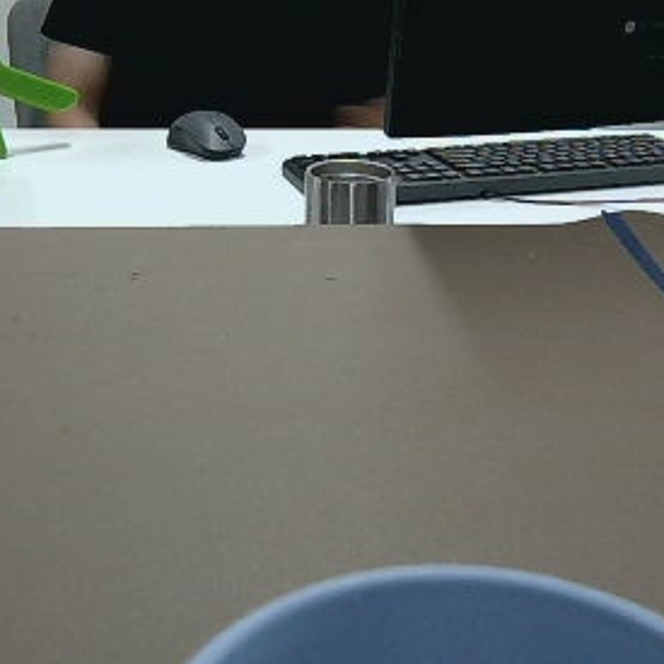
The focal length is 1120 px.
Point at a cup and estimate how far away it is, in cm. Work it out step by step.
Position in the image: (346, 189)
Edges: (305, 191), (394, 191)
Size in the image = 394 - 305 = 89 px
True size ≈ 5.6 cm
Distance from the camera = focal length · true size / size in the image = 1120 · 5.6 / 89 = 70.5 cm
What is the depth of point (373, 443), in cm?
41.7
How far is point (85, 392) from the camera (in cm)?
45.0
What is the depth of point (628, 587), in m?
0.337
